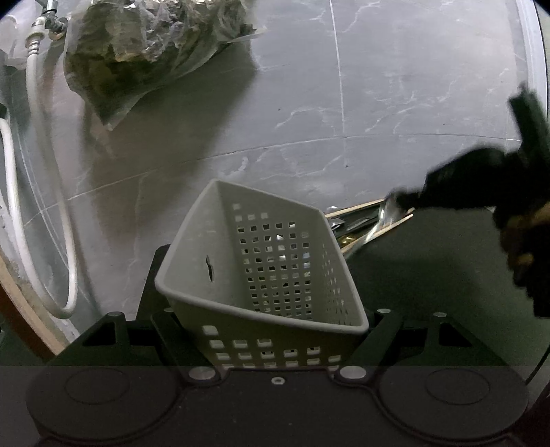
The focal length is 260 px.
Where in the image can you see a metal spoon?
(380, 224)

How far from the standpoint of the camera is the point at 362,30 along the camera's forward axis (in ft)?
1.07

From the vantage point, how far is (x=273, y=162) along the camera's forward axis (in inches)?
16.56

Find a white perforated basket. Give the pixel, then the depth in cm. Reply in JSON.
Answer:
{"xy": [265, 272], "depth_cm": 19.7}

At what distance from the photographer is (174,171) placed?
39.0 cm

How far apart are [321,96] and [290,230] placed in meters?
0.31

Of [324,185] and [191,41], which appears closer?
[191,41]

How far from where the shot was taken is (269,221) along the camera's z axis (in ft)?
0.60

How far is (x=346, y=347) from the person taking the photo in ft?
0.30

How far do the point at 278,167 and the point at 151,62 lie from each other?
0.893 ft

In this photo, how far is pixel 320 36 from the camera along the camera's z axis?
32.5cm

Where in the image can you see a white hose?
[15, 215]

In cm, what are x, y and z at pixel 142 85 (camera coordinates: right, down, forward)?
(-15.2, -16.8, 22.1)

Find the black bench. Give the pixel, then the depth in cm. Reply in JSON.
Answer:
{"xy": [430, 261], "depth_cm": 32.5}

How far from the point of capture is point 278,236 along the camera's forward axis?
188mm

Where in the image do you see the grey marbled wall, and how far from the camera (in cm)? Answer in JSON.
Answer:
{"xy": [344, 103], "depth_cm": 39.3}

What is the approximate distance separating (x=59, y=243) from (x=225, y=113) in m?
0.42

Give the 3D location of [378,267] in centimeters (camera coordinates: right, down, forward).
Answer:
(13.7, 4.4, 33.2)

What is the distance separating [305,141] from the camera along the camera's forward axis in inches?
16.32

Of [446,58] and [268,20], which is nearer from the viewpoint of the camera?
[268,20]

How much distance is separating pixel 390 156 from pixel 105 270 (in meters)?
0.63
